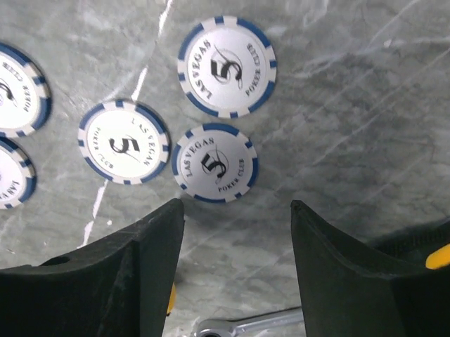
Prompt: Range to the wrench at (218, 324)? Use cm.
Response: ~18.7 centimeters

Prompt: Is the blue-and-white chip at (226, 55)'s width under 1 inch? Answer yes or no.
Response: no

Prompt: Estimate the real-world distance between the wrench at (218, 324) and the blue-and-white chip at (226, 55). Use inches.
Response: ~6.2 inches

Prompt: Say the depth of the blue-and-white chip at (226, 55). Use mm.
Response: ~122 millimeters

